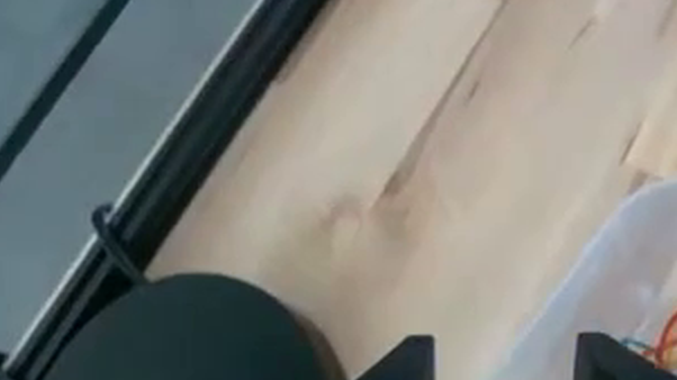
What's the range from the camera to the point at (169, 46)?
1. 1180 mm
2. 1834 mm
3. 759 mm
2.
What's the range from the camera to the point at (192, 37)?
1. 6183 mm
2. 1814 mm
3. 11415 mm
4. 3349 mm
2.
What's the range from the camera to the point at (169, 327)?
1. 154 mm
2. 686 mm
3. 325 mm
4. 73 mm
3.
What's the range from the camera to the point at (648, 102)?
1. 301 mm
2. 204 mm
1.
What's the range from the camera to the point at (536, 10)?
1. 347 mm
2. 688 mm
1.
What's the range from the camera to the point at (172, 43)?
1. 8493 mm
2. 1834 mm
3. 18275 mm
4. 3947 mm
2.
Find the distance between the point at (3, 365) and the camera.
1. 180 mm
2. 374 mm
2.
